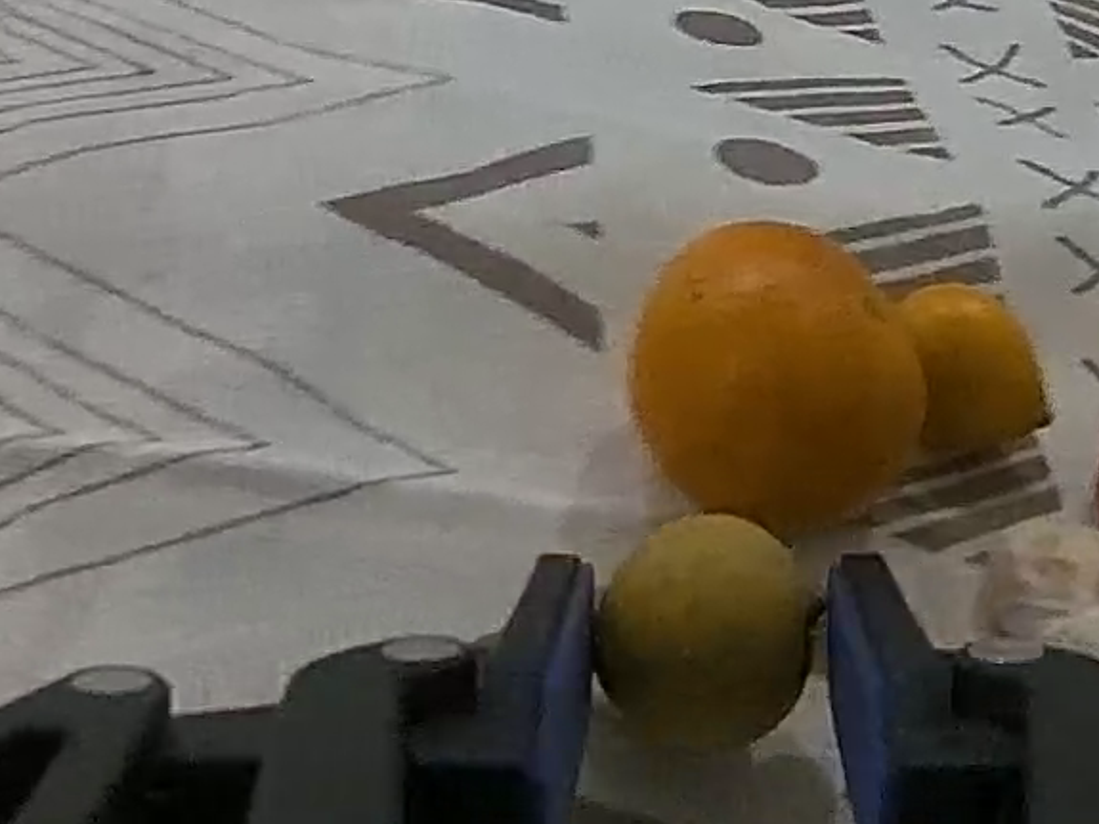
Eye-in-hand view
Query: Any idea how far the round yellow-green fruit @ (708,610) is from the large orange @ (771,368)?
Result: The 3D distance between the round yellow-green fruit @ (708,610) and the large orange @ (771,368) comes to 46 mm.
Query: Quick one: is the large orange @ (771,368) under 19 mm wide? Write 1 for yes and 0 for no.
Result: 0
Query: What's farther from the viewpoint: the round yellow-green fruit @ (708,610) or the large orange @ (771,368)?
Result: Of the round yellow-green fruit @ (708,610) and the large orange @ (771,368), the camera is farther from the large orange.
